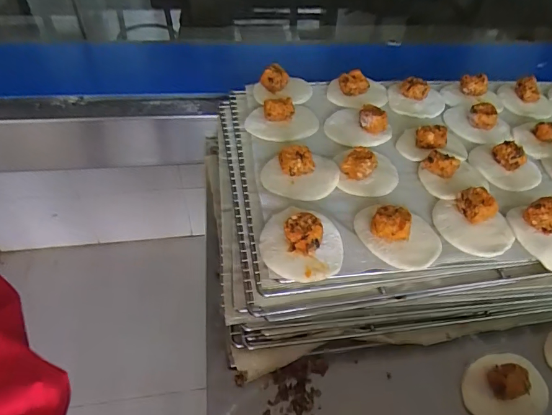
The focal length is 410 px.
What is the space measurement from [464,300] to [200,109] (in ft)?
1.763

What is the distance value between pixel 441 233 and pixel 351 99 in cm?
29.5

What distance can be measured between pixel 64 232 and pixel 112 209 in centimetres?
19.9

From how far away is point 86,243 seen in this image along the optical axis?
157.1 cm

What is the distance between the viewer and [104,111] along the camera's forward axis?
749 millimetres

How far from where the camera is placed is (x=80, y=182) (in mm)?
1429

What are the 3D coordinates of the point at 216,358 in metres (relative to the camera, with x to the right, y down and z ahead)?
(-0.067, 0.173, 0.465)

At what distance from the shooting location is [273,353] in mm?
455

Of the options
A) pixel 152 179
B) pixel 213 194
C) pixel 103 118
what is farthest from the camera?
pixel 152 179

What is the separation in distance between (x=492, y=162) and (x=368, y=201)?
7.95 inches

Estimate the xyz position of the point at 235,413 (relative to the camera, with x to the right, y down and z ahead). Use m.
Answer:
(-0.042, 0.220, 0.426)

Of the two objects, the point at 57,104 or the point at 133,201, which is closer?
the point at 57,104

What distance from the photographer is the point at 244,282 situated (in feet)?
1.475

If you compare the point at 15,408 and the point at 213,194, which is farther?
the point at 213,194

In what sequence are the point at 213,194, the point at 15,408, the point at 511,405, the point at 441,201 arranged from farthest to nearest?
1. the point at 213,194
2. the point at 441,201
3. the point at 511,405
4. the point at 15,408

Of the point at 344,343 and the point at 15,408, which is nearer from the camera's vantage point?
the point at 15,408

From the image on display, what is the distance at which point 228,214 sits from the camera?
0.541 metres

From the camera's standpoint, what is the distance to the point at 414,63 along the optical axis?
3.497ft

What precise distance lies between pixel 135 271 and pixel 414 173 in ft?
4.198

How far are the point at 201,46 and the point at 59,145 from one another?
1.132ft

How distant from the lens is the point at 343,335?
45.4cm

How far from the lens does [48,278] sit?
4.605ft

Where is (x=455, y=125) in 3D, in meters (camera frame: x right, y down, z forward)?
(0.274, -0.123, 0.626)
